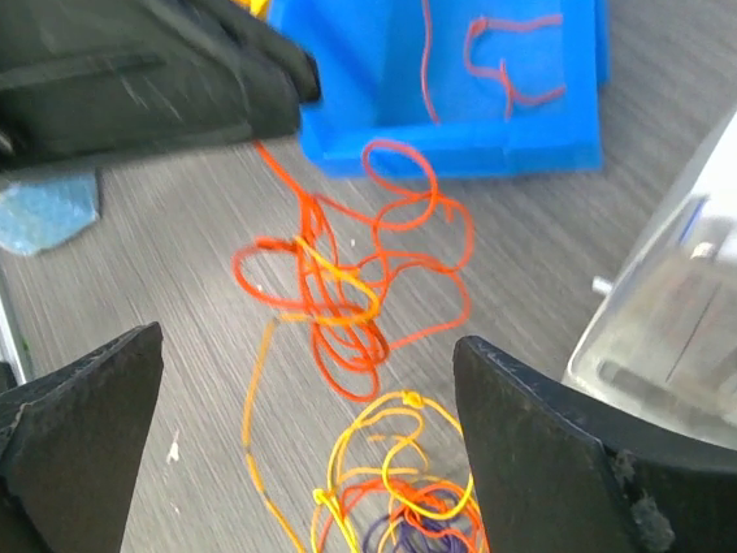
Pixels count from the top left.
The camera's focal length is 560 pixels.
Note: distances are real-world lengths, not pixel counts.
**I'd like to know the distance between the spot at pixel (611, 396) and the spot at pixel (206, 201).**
0.310 m

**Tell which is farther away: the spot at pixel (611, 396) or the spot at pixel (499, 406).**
The spot at pixel (611, 396)

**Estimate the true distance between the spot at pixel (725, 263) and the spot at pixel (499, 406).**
0.046 m

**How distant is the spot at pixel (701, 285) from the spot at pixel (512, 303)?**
0.194 m

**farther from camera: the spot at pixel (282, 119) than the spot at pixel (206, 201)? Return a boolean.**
False

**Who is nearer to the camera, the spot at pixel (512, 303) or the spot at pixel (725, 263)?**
The spot at pixel (725, 263)

